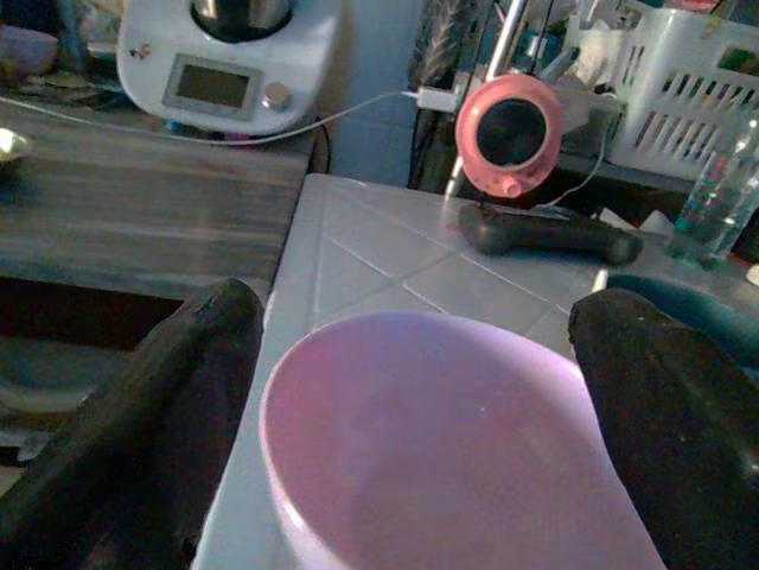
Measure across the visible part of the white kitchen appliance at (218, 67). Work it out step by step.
Real size ≈ 27.7 cm
Edges: (119, 67), (327, 67)
Apparent size = 327 − 119 = 208 px
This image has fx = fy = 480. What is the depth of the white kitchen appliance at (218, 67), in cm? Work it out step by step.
Distance from the camera = focal length × real size ÷ apparent size = 480 × 27.7 ÷ 208 = 63.9 cm
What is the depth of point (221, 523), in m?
0.18
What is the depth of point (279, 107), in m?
0.65
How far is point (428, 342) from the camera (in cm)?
20.4
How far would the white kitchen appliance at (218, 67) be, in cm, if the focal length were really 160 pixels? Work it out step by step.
Distance from the camera = focal length × real size ÷ apparent size = 160 × 27.7 ÷ 208 = 21.3 cm
